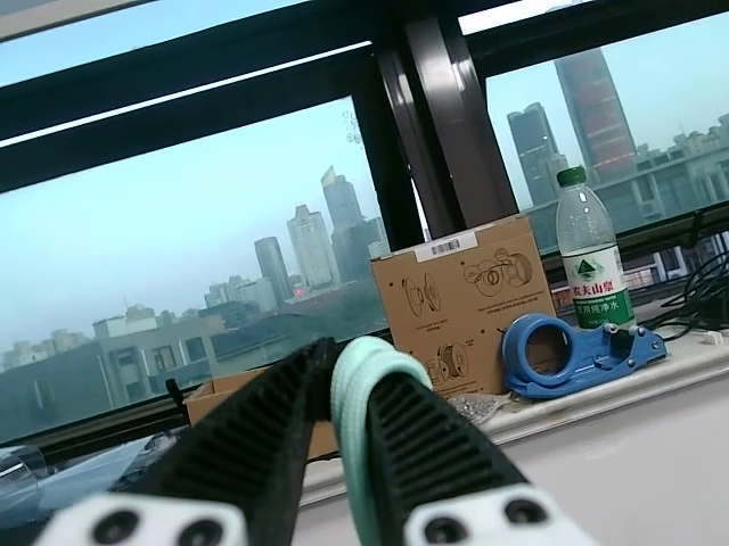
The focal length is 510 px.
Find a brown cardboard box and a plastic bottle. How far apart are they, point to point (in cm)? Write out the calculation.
Brown cardboard box: pixel (453, 290), depth ≈ 42.2 cm
Plastic bottle: pixel (586, 233), depth ≈ 42.4 cm
Difference across the image ≈ 11.8 cm
Depth difference = 42.4 - 42.2 = 0.2 cm
Total distance = √(difference across the image² + depth difference²) = √(11.8² + 0.2²) = 11.8 cm
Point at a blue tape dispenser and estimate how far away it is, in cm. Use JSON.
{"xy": [606, 353], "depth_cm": 39.6}
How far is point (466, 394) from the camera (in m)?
0.413
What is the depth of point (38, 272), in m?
0.675
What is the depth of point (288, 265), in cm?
66.5
